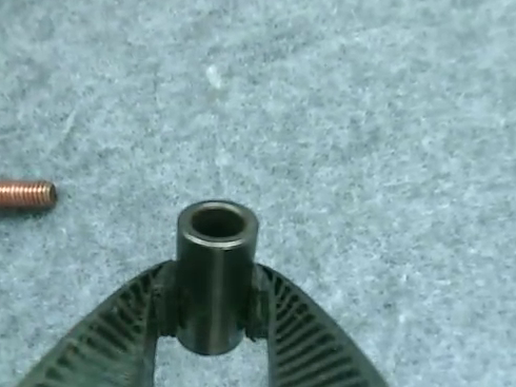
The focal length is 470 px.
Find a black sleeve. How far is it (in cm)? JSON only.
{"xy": [214, 272], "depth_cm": 10.1}
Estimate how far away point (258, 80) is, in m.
0.17
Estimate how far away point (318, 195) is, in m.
0.16
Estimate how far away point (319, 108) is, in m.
0.17
